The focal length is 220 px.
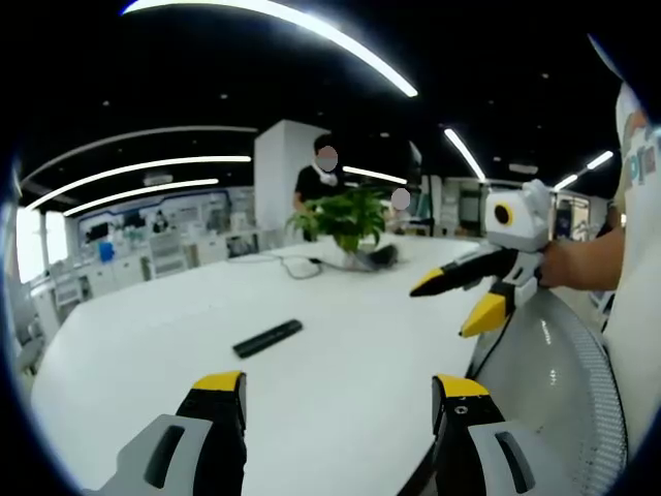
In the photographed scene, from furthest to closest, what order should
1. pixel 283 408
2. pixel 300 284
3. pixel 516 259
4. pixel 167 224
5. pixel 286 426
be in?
pixel 167 224 > pixel 300 284 > pixel 283 408 > pixel 286 426 > pixel 516 259

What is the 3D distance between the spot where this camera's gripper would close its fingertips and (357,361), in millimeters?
228

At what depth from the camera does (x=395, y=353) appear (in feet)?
1.108

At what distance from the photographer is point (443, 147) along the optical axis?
359.0 cm

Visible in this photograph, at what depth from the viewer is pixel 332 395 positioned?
10.16 inches

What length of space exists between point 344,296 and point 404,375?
0.330 m

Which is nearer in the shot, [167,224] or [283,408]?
[283,408]

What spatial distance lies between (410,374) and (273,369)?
0.211m

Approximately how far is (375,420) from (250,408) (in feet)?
0.525

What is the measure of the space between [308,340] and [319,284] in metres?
0.307

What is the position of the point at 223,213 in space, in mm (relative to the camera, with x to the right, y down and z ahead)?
(-2163, -989, 3499)

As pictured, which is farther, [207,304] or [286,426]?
[207,304]

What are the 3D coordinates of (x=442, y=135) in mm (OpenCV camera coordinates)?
(1909, -2497, 3285)

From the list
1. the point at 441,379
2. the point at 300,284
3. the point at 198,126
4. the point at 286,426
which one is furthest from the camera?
the point at 198,126

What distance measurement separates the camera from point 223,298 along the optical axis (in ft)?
1.926

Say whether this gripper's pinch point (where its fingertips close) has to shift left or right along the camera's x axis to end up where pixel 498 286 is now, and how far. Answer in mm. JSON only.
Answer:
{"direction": "right", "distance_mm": 146}

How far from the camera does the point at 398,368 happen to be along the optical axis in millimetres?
303

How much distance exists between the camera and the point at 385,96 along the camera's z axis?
2478mm

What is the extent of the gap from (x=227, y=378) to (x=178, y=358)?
34.7cm

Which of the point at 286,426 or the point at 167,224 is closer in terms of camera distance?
the point at 286,426

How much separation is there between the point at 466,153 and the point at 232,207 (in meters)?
4.675

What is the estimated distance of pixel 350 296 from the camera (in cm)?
59.2

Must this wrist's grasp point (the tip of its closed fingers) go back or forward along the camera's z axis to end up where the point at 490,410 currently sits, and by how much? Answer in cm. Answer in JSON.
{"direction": "back", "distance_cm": 6.1}

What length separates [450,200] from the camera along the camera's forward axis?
3.860m

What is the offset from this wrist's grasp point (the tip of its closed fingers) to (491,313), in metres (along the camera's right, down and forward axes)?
(0.125, -0.013, 0.023)

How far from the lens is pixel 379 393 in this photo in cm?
25.6

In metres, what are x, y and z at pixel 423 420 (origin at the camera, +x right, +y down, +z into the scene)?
(0.097, 0.181, 0.200)
